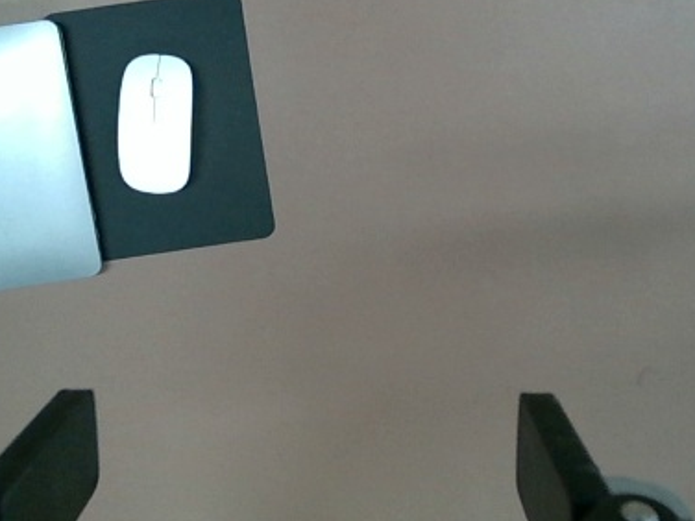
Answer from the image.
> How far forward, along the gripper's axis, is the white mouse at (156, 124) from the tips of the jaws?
0.414 m.
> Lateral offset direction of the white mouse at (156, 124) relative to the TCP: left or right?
Left.
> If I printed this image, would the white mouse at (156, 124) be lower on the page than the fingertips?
No.
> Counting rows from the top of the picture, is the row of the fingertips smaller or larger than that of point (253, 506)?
Smaller.
